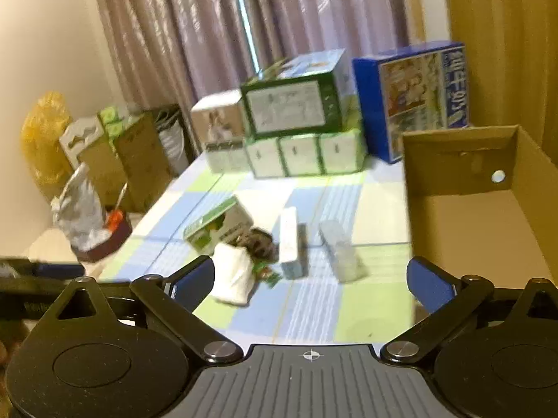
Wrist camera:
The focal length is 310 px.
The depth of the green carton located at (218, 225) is 51.0 cm.
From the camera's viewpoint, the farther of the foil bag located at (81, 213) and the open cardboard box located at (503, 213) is the foil bag.
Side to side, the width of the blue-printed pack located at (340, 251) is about 3.7 cm.
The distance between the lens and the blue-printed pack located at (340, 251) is 40.7 cm.
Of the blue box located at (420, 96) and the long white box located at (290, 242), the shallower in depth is the long white box.
